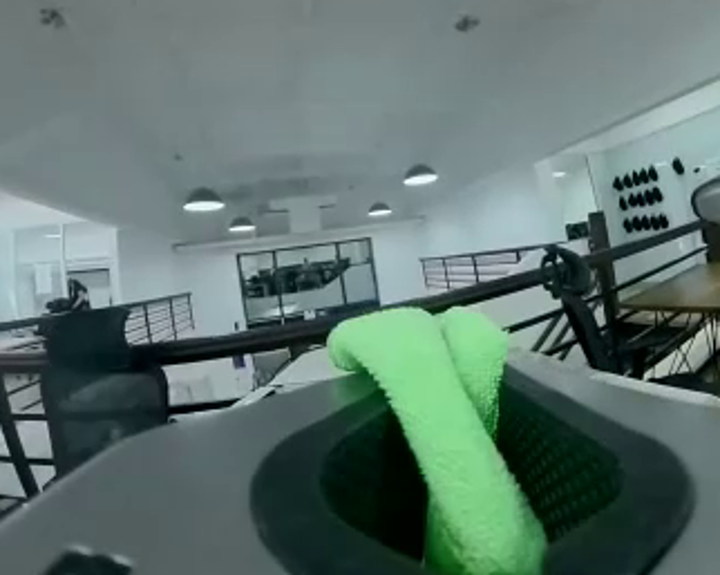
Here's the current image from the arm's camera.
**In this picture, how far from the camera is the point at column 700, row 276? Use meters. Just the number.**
1.472

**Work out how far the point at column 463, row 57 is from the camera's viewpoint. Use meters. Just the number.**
3.197

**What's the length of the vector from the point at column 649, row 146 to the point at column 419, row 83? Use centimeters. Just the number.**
363.5

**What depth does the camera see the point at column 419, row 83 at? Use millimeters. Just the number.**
3713

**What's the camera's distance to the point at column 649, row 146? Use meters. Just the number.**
3.451

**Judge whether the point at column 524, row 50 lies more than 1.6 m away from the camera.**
Yes

